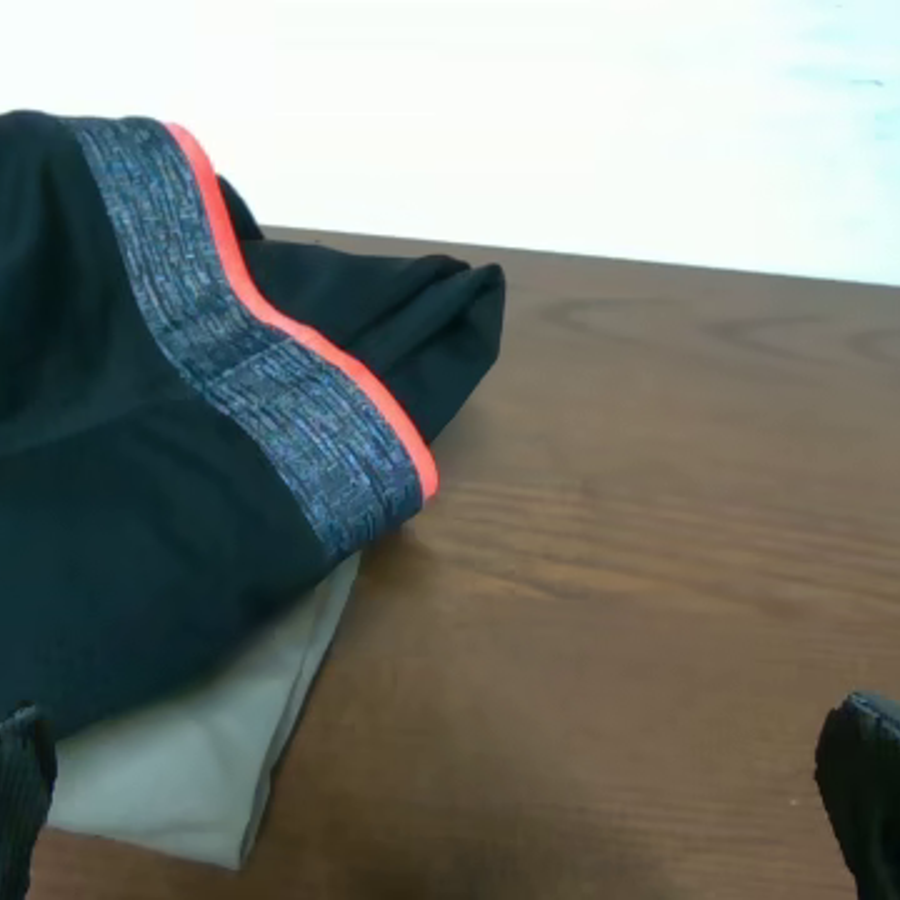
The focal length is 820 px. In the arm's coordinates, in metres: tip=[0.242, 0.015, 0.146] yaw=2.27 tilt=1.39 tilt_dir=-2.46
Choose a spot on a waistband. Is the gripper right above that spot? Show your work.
Waistband: pixel (261, 376)
Spot straight below the gripper: below the image
Gap right in the image ≈ -0.048 m
Gap up in the image ≈ 0.143 m
Image right, in the arm's axes = (cos(yaw), sin(yaw)) = (cos(2.27), sin(2.27)) = (-0.644, 0.765)
Image up, in the arm's axes = (-sin(yaw), cos(yaw)) = (-0.765, -0.644)
Move = gap right · image right + gap up · image up = -0.048 · (-0.644, 0.765) + 0.143 · (-0.765, -0.644) = (-0.078, -0.129) m
Target = tip + move = (0.242, 0.015) + (-0.078, -0.129) = (0.164, -0.114) m
Length of the move = √((-0.078)² + (-0.129)²) = 0.151 m
Lined up (within 0.02 m)? 0.151 ≥ 0.02, so no
